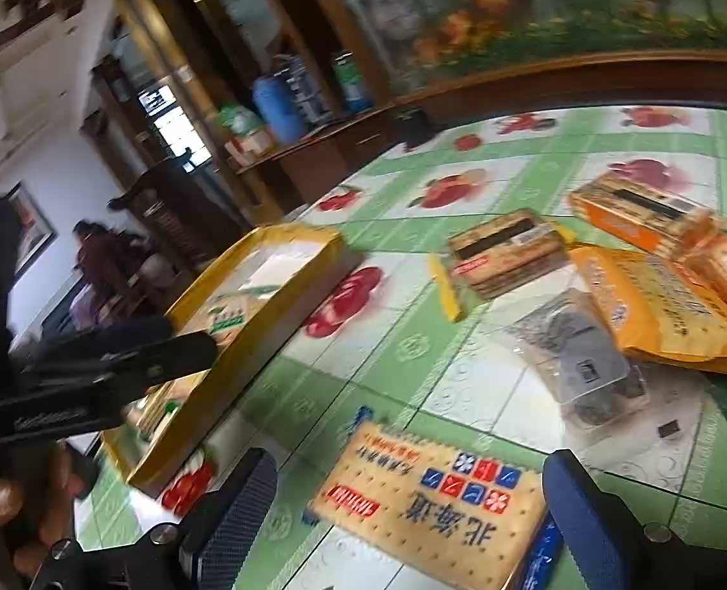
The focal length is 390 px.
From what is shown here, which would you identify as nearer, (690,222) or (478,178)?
(690,222)

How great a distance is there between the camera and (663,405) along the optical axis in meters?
0.132

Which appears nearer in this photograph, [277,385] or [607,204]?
[607,204]

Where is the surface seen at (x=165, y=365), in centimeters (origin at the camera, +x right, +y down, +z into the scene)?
(-8.5, 2.7, 15.1)

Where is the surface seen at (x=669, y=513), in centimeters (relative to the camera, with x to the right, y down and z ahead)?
(11.5, 8.0, 9.8)

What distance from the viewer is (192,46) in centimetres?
175.1

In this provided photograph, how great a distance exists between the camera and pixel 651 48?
0.708m

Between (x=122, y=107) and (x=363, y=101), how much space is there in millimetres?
2932

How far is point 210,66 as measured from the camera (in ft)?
6.062

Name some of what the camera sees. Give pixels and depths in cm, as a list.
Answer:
- flat cracker packet (429, 507): 13.9 cm

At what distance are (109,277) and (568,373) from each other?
337.7 cm

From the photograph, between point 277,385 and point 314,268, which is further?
point 314,268

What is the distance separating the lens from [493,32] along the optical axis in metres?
1.010

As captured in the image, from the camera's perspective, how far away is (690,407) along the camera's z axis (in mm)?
124

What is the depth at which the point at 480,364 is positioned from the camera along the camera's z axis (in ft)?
0.685

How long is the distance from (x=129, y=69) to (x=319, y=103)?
3.130m

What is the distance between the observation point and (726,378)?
11.3 cm

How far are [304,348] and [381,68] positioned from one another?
1410mm
